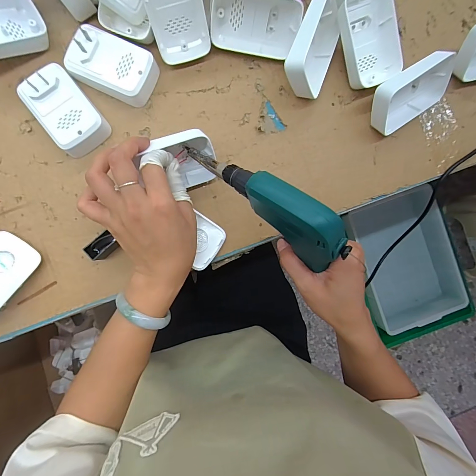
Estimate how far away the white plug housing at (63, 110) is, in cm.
30.5
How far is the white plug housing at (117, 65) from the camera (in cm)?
30.8
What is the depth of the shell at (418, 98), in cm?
32.3
